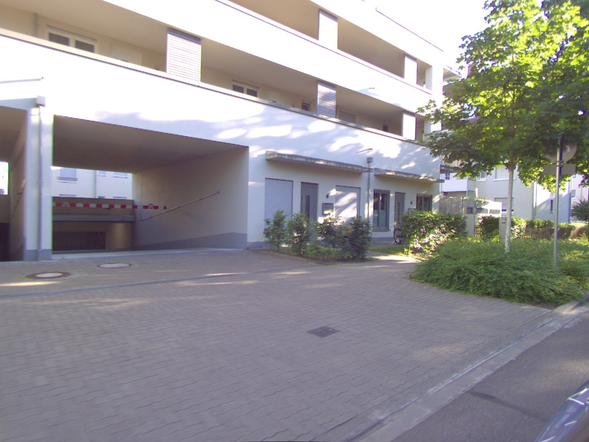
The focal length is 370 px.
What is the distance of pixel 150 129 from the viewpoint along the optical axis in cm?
1097

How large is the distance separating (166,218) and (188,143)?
7003 mm

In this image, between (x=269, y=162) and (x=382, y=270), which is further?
(x=269, y=162)

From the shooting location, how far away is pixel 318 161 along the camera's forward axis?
14.3 meters

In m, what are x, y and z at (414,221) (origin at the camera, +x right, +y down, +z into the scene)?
(4.28, 0.03, 13.15)

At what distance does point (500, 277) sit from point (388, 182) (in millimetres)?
11690

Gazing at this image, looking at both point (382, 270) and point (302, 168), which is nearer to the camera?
point (382, 270)

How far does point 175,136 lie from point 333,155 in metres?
6.85

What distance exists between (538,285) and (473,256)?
4.10 feet

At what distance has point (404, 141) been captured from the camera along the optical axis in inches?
758

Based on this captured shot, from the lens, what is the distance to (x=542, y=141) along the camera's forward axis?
755cm

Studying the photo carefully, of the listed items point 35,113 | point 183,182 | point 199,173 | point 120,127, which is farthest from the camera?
point 183,182

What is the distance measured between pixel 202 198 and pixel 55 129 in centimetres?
610

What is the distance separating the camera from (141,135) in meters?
11.8

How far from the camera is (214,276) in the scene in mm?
7805

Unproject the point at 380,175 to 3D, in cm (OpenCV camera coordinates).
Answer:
(418, -216, 1797)

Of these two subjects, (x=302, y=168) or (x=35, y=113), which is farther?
(x=302, y=168)

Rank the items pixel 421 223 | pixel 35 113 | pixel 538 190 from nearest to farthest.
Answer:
pixel 35 113 < pixel 421 223 < pixel 538 190

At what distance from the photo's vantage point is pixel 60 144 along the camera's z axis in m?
13.8

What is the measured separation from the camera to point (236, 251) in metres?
12.1

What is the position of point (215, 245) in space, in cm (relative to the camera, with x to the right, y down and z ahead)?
(-328, 97, 1499)

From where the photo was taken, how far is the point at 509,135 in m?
9.03

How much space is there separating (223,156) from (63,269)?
7.91 meters
